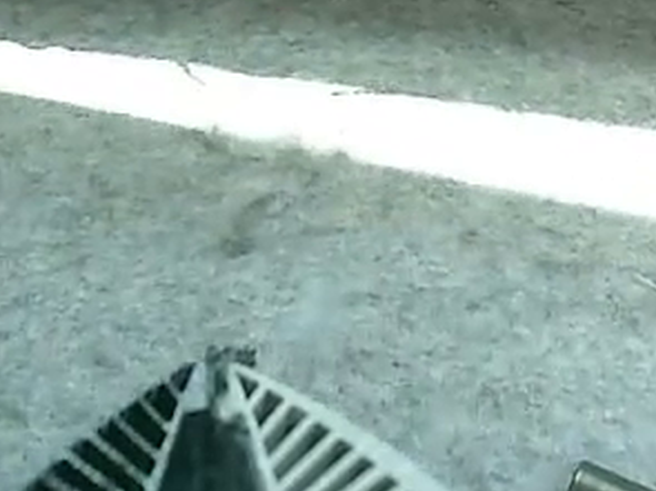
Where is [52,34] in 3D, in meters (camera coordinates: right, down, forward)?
(-0.098, -0.075, 0.351)

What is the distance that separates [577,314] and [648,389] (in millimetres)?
27

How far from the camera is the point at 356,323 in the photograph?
26.3 cm

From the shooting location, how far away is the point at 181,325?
0.848ft

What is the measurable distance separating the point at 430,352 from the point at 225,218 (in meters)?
0.07

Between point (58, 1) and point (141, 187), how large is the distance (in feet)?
0.37

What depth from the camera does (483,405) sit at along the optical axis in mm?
247

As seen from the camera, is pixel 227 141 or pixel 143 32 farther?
pixel 143 32

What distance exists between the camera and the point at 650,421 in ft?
0.81

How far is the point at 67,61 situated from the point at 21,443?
155mm

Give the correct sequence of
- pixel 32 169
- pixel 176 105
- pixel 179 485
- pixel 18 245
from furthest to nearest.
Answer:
pixel 176 105
pixel 32 169
pixel 18 245
pixel 179 485

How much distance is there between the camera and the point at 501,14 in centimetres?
37.5

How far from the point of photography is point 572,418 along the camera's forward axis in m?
0.25

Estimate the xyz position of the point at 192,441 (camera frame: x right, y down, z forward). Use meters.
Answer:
(-0.016, 0.023, 0.116)

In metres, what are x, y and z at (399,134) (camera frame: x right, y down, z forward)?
(0.023, -0.036, 0.320)

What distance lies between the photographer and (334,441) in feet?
0.35

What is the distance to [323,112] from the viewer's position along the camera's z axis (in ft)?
1.07

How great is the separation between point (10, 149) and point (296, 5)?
0.12 meters

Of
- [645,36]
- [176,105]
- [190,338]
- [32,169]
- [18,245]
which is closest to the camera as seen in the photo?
[190,338]

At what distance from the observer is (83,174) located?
298mm

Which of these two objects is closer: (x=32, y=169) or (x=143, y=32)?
(x=32, y=169)

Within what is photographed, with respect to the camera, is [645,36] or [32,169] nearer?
[32,169]

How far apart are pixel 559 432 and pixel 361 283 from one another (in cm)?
6.5
